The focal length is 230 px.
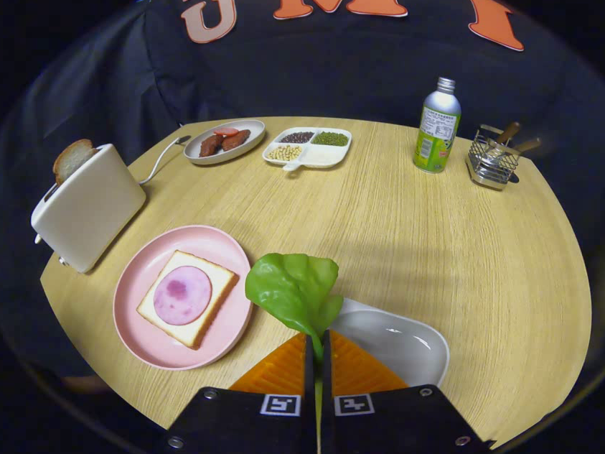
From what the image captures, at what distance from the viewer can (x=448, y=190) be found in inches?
12.62

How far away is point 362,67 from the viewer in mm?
470

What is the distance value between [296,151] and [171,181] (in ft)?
0.930

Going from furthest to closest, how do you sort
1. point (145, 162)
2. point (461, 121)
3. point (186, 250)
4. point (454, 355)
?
1. point (145, 162)
2. point (461, 121)
3. point (186, 250)
4. point (454, 355)

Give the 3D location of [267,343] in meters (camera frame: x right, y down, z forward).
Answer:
(-0.038, 0.134, 0.209)

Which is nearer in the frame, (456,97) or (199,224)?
(199,224)

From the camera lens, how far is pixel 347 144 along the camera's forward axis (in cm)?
41.7

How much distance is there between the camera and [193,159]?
460mm

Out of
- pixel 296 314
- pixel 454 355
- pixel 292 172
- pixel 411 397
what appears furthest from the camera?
pixel 292 172

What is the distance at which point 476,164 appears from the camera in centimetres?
30.8

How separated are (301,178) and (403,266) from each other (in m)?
0.235

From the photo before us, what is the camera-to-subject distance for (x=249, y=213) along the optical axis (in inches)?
13.70

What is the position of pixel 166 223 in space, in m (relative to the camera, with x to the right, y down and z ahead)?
(-0.238, -0.010, 0.365)

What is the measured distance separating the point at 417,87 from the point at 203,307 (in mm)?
682

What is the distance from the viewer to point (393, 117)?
21.83 inches

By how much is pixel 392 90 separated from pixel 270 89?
40.5 centimetres

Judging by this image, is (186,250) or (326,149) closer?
(186,250)

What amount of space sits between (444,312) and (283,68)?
796 millimetres

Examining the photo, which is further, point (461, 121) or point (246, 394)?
point (461, 121)

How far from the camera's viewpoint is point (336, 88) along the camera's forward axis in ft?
1.852

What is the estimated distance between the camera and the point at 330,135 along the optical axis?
1.511ft

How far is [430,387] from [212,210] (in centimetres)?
37.8

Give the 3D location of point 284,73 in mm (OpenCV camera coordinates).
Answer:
(-67, -551, 587)
